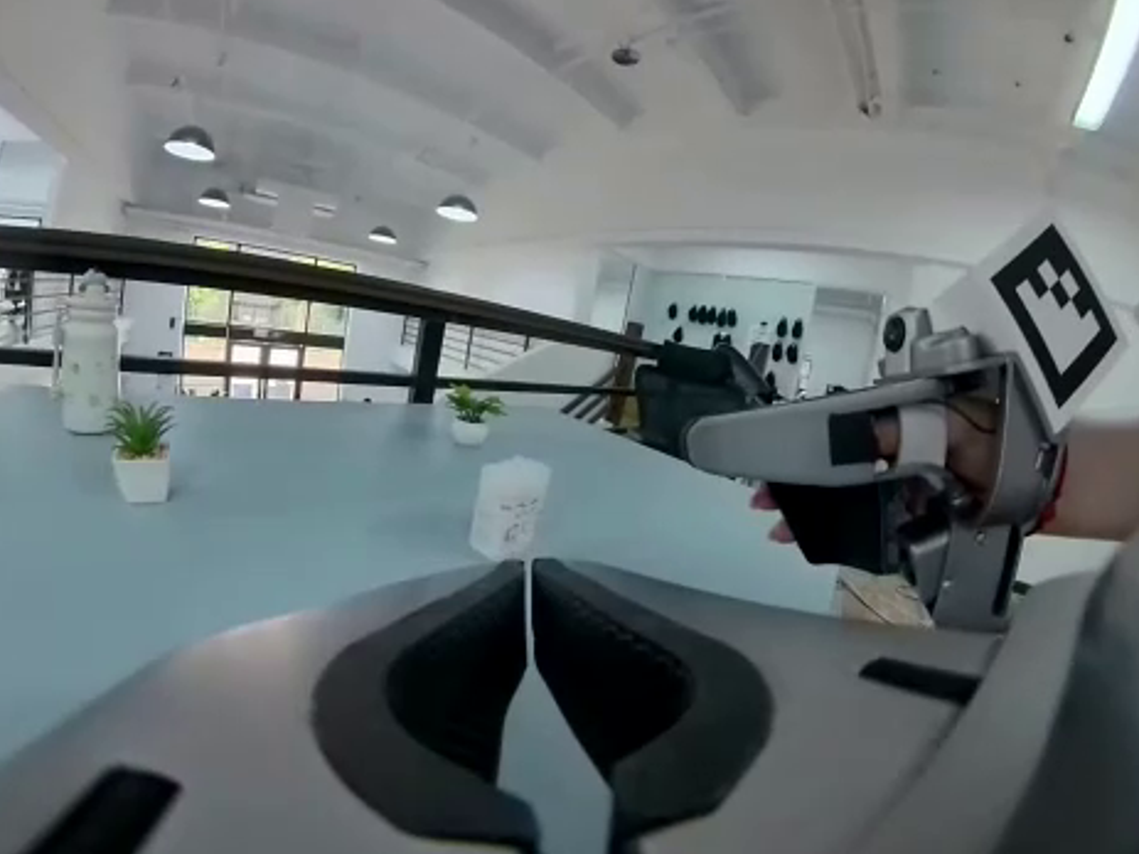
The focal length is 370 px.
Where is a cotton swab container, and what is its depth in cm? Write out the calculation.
Position in the image: (510, 510)
Edges: (476, 501), (536, 515)
Apparent size = √((536 − 476)² + (515 − 501)²) = 62 px
Physical size ≈ 5.6 cm
Distance = focal length × physical size ÷ apparent size = 370 × 5.6 ÷ 62 = 33.4 cm
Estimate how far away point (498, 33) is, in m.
2.534
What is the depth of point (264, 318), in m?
5.263
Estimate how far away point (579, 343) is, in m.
1.297
